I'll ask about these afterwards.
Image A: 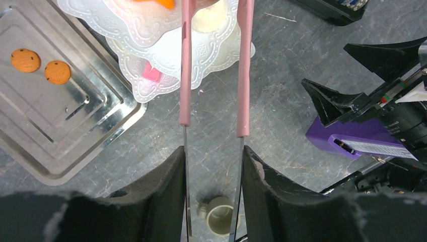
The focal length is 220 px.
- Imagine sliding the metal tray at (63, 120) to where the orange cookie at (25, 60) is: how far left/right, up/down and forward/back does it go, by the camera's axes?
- left by 1.9 in, up by 4.2 in and back by 1.0 in
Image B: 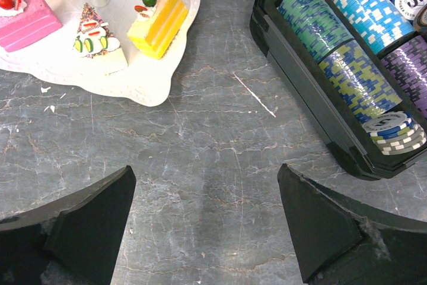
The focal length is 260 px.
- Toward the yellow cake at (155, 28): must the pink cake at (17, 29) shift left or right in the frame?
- right
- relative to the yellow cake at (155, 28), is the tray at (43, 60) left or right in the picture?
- left
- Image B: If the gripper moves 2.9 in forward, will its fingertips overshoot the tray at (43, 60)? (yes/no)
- no
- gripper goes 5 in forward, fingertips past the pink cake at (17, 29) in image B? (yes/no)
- no
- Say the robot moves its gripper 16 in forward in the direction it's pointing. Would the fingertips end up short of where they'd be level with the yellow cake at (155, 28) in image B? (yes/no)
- no
